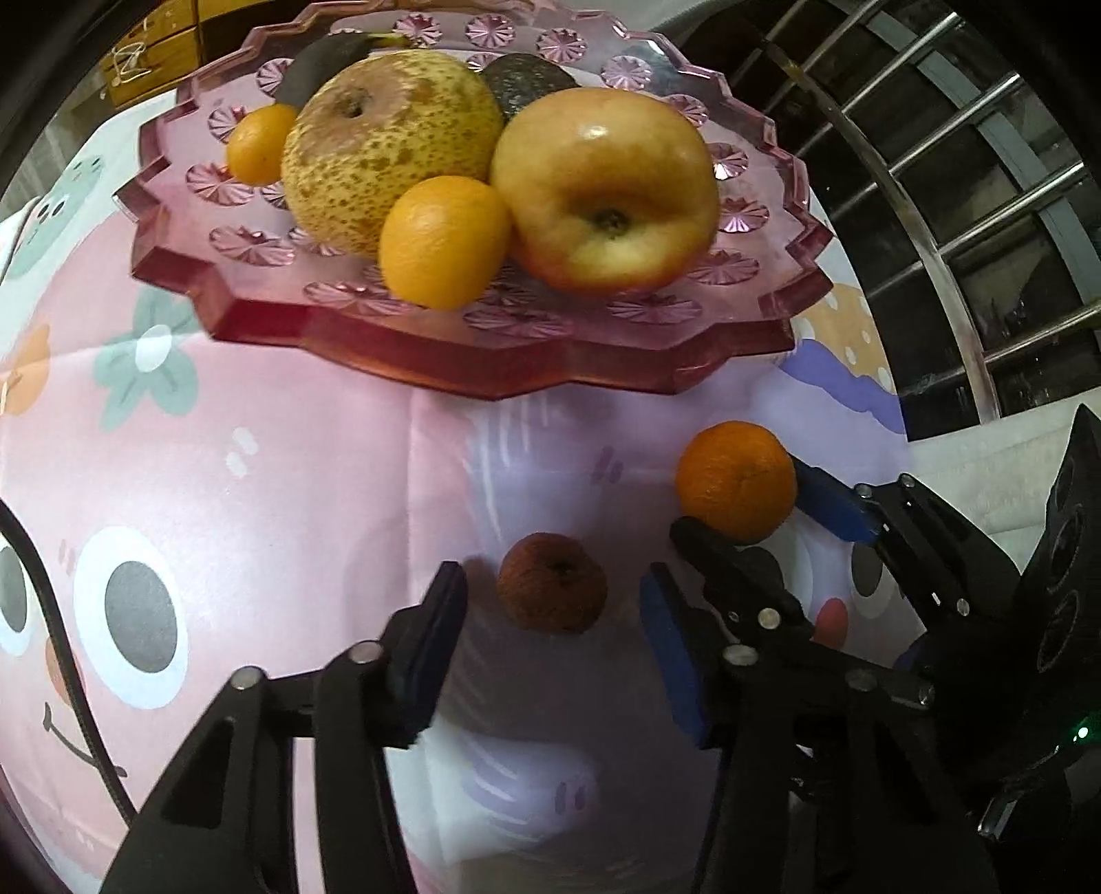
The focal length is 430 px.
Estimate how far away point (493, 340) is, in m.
0.07
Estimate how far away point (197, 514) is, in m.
0.10
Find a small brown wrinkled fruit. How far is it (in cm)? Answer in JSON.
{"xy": [552, 588], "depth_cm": 11.0}
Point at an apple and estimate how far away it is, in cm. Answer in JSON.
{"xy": [605, 178], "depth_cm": 7.8}
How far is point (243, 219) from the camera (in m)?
0.09
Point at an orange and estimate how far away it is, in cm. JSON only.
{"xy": [735, 476], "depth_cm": 12.5}
